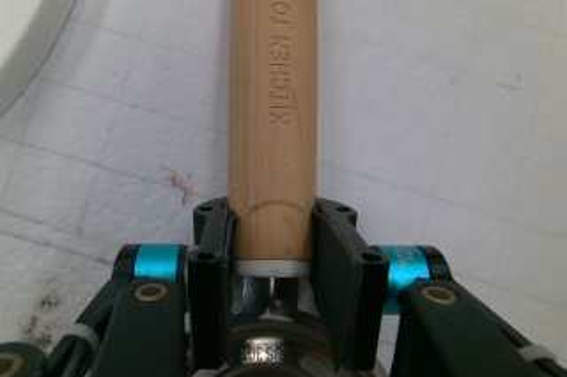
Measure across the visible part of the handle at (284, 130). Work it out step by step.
Physical span ≈ 1.9 cm
Edge pixels: (229, 130), (316, 130)
Apparent span = 316 − 229 = 87 px
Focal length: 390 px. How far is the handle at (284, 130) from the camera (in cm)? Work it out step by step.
Depth = focal length × physical span / apparent span = 390 × 1.9 / 87 = 8.5 cm
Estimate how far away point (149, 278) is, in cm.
7.3
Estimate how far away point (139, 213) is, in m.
0.11
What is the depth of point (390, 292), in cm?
7.3
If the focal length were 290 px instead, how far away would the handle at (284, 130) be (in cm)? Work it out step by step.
Depth = focal length × physical span / apparent span = 290 × 1.9 / 87 = 6.3 cm
